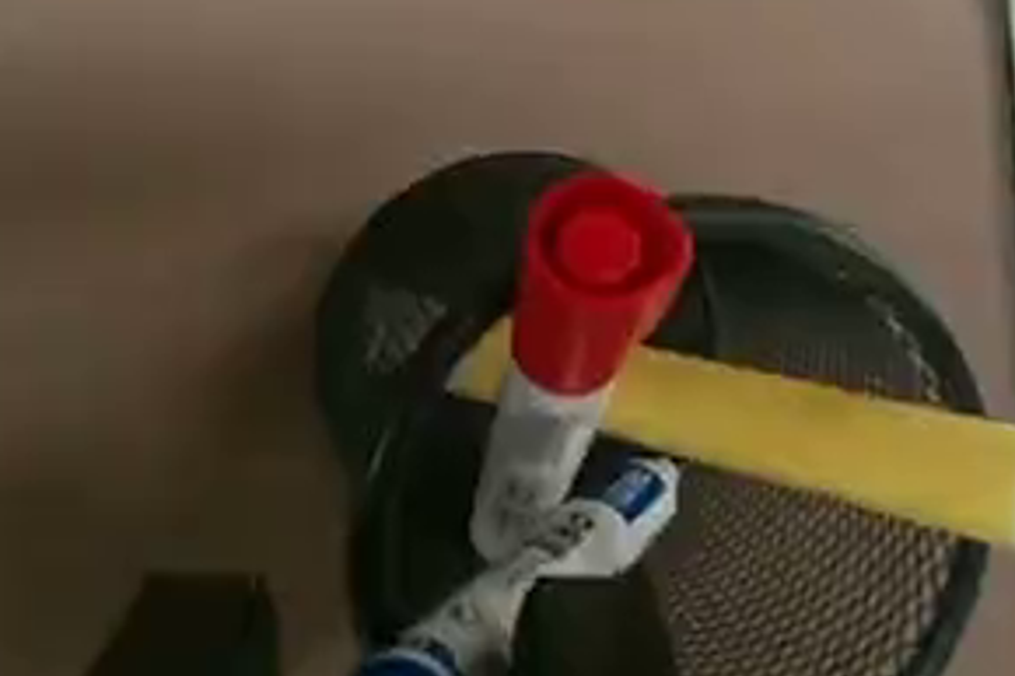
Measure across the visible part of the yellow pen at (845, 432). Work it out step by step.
Physical size ≈ 1.4 cm
Opposite edges: (831, 496), (854, 394)
Apparent size = √((854 - 831)² + (496 - 394)²) = 105 px
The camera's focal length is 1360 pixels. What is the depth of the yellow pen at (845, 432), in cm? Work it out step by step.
Distance = focal length × physical size / apparent size = 1360 × 1.4 / 105 = 18.1 cm
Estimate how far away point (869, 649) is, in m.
0.198
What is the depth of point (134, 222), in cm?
25.1
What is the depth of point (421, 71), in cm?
25.9
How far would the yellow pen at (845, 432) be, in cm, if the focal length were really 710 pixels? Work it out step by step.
Distance = focal length × physical size / apparent size = 710 × 1.4 / 105 = 9.5 cm
